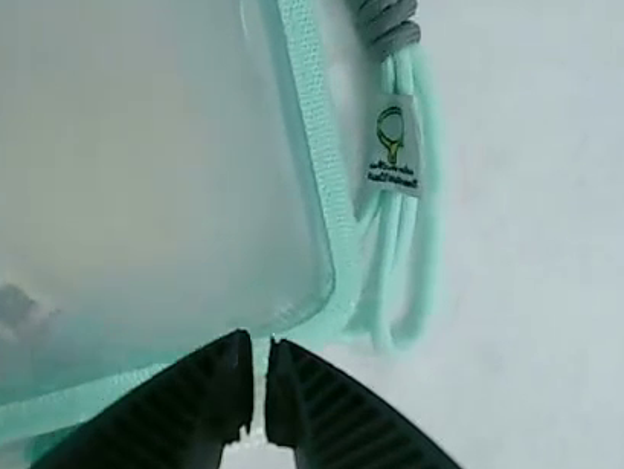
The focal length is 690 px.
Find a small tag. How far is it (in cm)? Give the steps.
Location: (394, 142)
Edge pixels: (393, 95), (393, 190)
Apparent size = 190 − 95 = 95 px
Physical size ≈ 2.9 cm
Depth = focal length × physical size ÷ apparent size = 690 × 2.9 ÷ 95 = 21.1 cm
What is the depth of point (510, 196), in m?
0.223
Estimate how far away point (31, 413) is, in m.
0.188
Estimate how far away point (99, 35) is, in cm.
19.9
